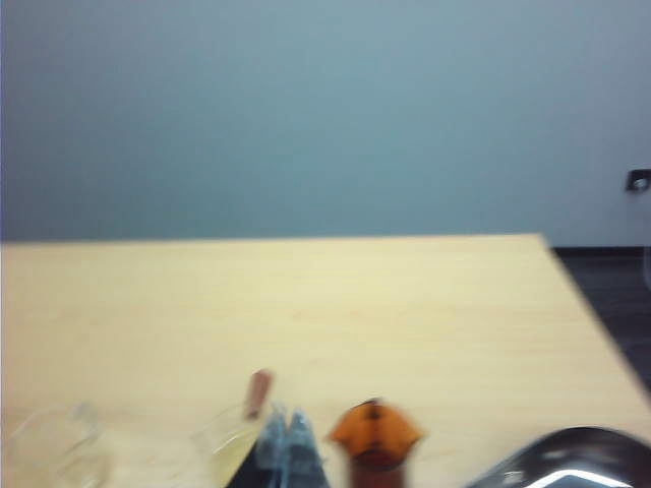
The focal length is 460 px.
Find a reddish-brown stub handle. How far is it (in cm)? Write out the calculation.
Location: (260, 380)
Edge pixels: (251, 419), (264, 369)
Size in the image = √((264 - 251)² + (419 - 369)²) = 52 px
True size ≈ 4.6 cm
Distance = focal length · true size / size in the image = 460 · 4.6 / 52 = 40.7 cm
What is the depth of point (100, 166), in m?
1.921
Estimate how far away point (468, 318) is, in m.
0.547
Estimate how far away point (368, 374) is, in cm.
47.9
